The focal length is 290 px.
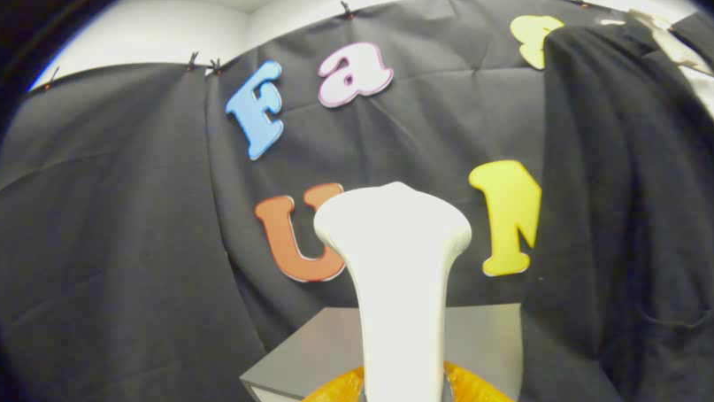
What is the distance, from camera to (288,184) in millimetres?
779

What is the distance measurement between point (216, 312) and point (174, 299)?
154 millimetres

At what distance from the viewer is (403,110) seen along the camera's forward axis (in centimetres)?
67.2

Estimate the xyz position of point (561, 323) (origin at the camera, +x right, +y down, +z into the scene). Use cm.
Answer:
(22.2, 14.8, 22.5)

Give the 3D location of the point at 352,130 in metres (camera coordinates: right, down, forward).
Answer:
(-0.017, -0.210, 0.723)

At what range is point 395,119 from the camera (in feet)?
2.23

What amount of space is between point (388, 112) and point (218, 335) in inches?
34.01

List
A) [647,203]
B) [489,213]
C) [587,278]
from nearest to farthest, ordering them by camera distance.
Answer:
[647,203] → [587,278] → [489,213]

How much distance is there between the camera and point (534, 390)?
18.7cm

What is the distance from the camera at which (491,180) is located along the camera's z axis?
1.946 ft

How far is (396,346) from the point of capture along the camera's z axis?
0.329ft

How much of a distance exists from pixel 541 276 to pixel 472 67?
612 millimetres

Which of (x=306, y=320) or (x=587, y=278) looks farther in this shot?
(x=306, y=320)

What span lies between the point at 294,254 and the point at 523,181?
629 millimetres

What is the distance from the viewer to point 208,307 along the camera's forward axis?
0.71 meters

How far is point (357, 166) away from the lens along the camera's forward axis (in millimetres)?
715

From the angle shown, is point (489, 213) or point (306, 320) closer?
point (489, 213)

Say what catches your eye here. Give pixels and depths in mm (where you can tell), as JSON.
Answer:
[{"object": "garment steamer", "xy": [402, 344]}, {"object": "hanging shirt", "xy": [648, 229], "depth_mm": 148}]
